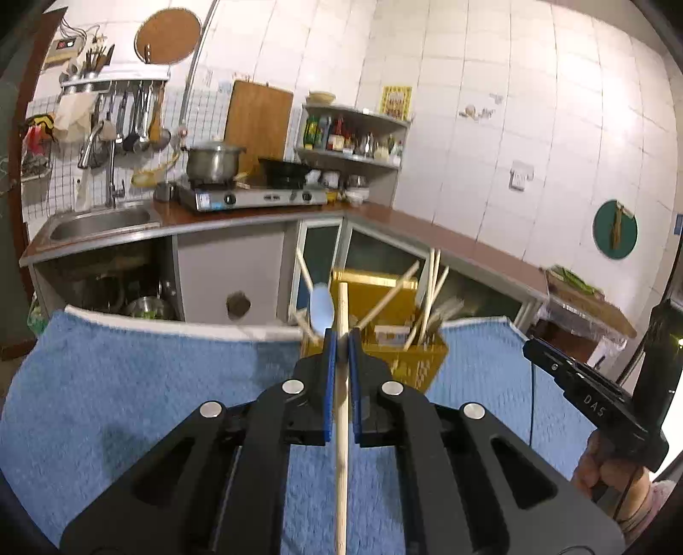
### quick check: the blue towel at [128, 384] or the wooden chopstick at [342, 448] closer to cam?
a: the blue towel b: the wooden chopstick
b

### Depth of the pale blue spoon at [321, 311] from the viewer?
a: 1107 mm b: 140 mm c: 556 mm d: 279 mm
d

### For this image, is the camera closer to the pot at [214, 162] or not, when compared with the yellow perforated utensil basket at [423, 363]?
a: No b: Yes
a

### Taking depth into account, what's the distance between the wooden chopstick at [342, 448] and the surface at [147, 445]?
a: 509 mm b: 248 mm
b

### Let me know whether the surface at [489, 126] is farther from the camera than 1900 mm.
a: No b: Yes
a

### How far away from the viewer does the surface at [378, 220] sit?
a: 1358 mm b: 2840 mm
a

